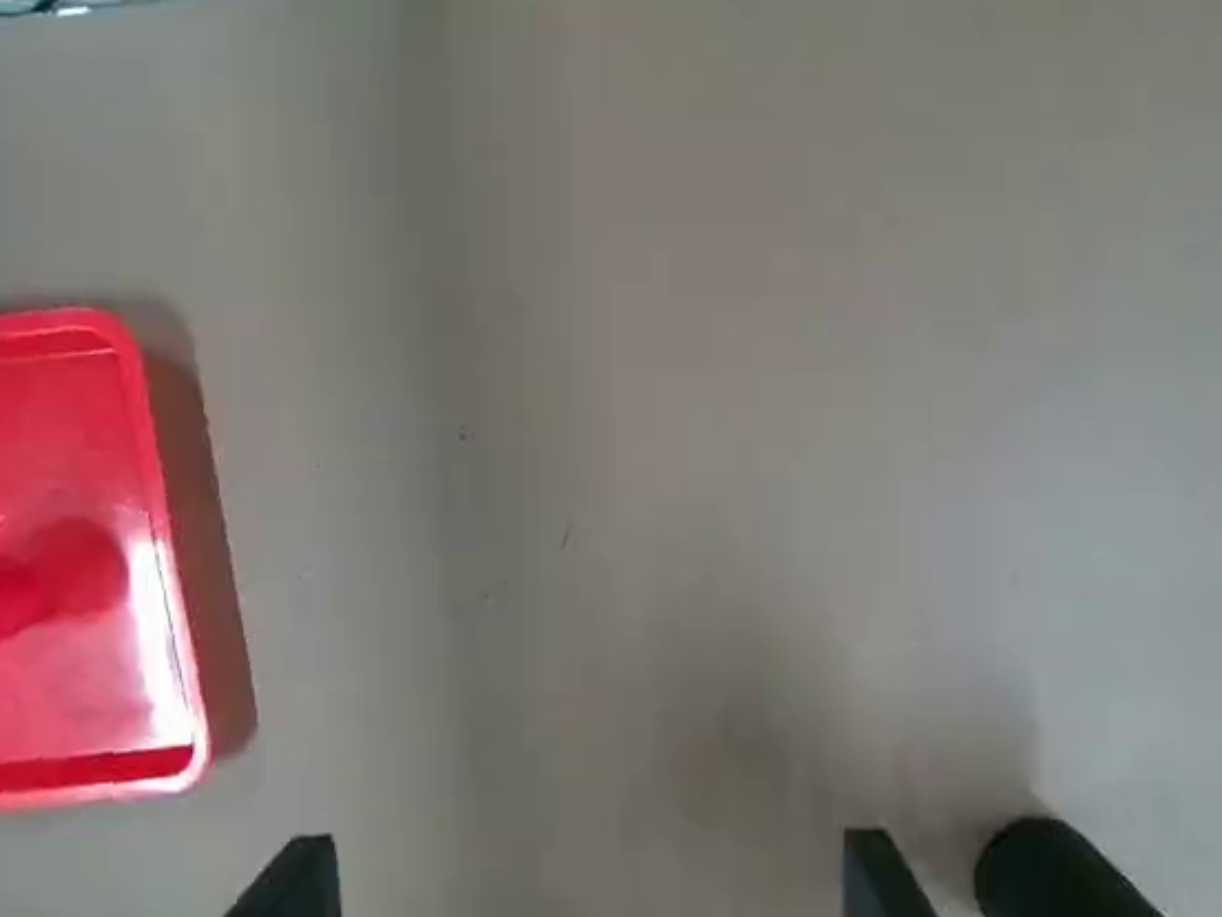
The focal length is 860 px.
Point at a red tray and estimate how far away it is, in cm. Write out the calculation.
Pixel: (71, 696)
Edge pixels: (44, 314), (74, 800)
Span in pixels = sqrt((74 - 44)**2 + (800 - 314)**2) = 487 px
True span ~ 33.7 cm
Depth = focal length * true span / span in pixels = 860 * 33.7 / 487 = 59.5 cm
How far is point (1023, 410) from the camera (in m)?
0.583
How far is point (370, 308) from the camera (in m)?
0.576
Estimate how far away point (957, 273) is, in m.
0.570
